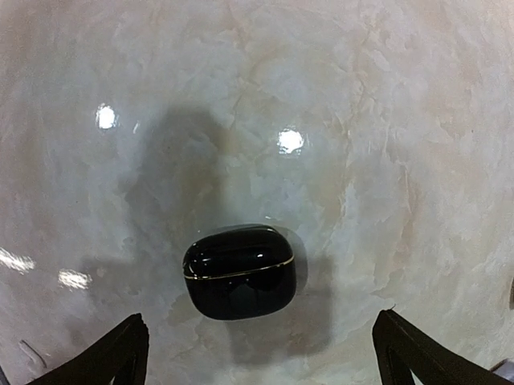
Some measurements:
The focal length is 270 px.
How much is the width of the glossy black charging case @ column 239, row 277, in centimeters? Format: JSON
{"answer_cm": 5.2}
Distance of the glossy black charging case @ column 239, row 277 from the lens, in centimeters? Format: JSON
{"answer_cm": 11.9}
